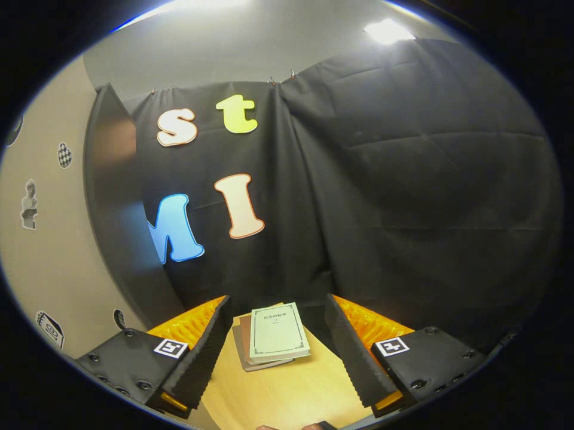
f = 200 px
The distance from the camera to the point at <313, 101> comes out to 30 inches.
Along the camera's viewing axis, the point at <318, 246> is 35 inches out.
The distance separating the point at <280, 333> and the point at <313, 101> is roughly 43 inches.
